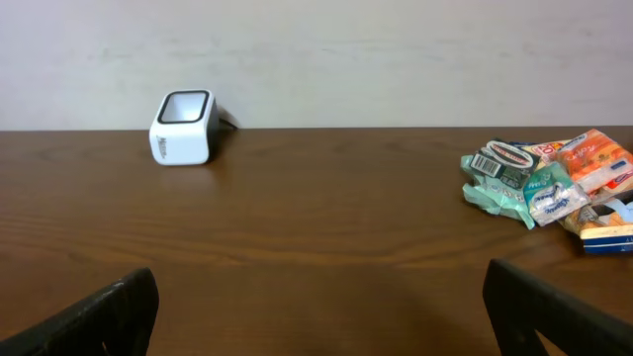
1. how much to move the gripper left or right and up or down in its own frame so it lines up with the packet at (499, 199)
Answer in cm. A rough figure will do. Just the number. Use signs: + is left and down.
[-21, 11]
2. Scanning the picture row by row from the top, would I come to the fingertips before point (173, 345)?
yes
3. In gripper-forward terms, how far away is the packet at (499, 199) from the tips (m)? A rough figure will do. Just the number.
0.25
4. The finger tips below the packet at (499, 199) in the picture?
yes
